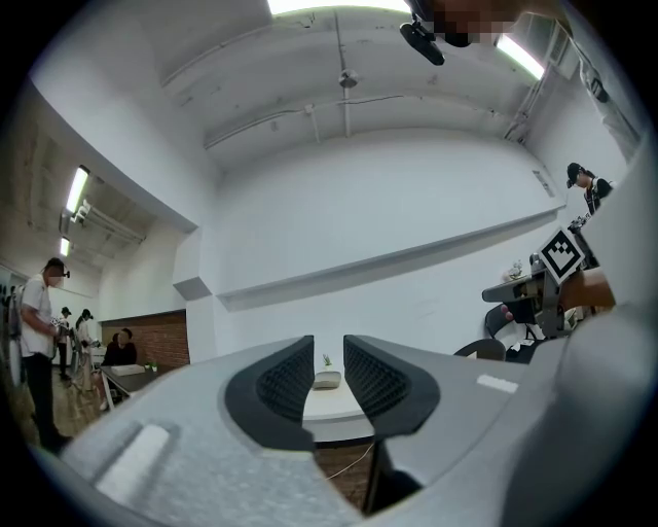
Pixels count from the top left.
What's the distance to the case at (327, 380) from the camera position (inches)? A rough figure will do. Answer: ~30 in
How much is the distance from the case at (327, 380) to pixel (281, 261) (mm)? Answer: ~904 mm
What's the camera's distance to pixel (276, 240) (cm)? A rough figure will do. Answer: ~130 cm
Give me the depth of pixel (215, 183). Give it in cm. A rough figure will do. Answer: ~158 cm
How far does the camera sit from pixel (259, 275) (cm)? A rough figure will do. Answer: ~121 cm
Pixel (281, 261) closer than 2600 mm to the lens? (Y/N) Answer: Y
